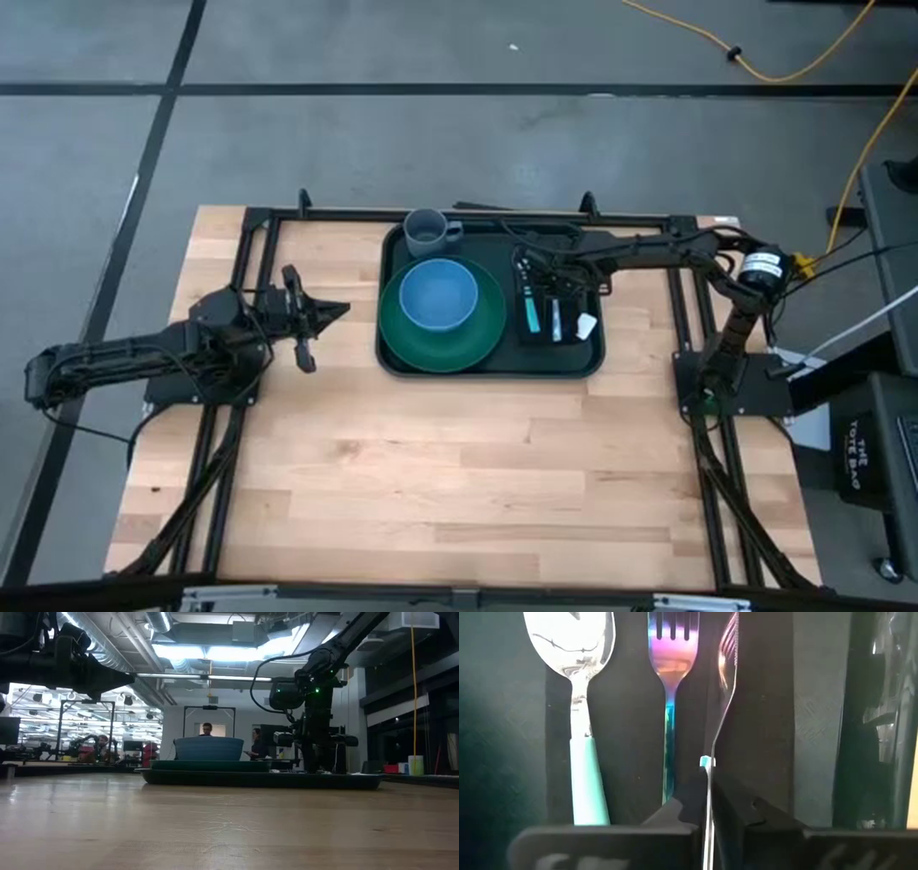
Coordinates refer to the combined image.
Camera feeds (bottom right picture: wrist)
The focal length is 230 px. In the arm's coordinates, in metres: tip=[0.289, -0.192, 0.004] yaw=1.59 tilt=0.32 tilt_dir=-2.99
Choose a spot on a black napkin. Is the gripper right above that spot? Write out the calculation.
Black napkin: at (767, 697)
Going straight down, the gripper lands at: (710, 779)
Error right in the image: about 0.027 m
Error up in the image: about 0.038 m
Image right, in the arm's axes = (cos(yaw), sin(yaw)) = (cos(1.59), sin(1.59)) = (-0.019, 1.000)
Image up, in the arm's axes = (-sin(yaw), cos(yaw)) = (-1.000, -0.019)
Move = error right * image right + error up * image up = 0.027 * (-0.019, 1.000) + 0.038 * (-1.000, -0.019) = (-0.039, 0.026) m
New position = tip + move = (0.289, -0.192) + (-0.039, 0.026) = (0.250, -0.166) m
Length of the move = sqrt((-0.039)^2 + 0.026^2) = 0.047 m
Lined up (within 0.02 m)? 0.047 >= 0.02, so no
